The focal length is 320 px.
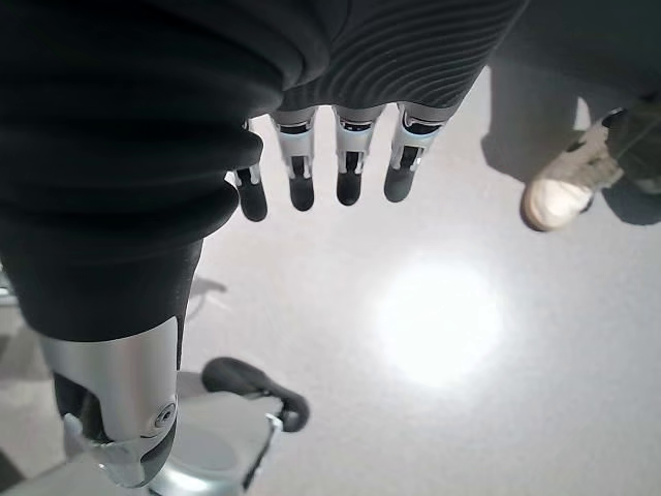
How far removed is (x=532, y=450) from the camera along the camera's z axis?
0.525 meters

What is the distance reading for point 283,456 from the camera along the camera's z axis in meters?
0.537

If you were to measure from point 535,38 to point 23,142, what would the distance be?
802 millimetres

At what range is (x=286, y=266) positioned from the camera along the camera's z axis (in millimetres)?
569

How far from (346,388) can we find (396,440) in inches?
4.61

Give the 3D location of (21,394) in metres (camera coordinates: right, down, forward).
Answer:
(-0.539, 0.253, 0.556)

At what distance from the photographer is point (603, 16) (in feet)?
1.962

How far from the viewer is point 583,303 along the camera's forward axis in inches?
21.75

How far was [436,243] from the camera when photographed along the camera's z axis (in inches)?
22.29

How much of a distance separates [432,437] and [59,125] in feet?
2.051

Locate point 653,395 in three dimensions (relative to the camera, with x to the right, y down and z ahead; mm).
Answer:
(552, 245, 533)

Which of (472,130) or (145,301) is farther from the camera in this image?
(472,130)

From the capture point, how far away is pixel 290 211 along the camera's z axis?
1.900 ft

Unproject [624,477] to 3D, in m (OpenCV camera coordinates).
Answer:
(0.491, 0.375, 0.518)

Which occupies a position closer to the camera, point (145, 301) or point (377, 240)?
point (145, 301)

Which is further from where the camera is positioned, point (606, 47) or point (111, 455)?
point (606, 47)

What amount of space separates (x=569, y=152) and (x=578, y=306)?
0.878ft

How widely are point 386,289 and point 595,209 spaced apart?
0.403m

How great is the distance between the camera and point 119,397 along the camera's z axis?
0.227 feet

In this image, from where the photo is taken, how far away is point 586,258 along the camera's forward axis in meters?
0.562

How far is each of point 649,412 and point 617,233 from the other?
308 millimetres
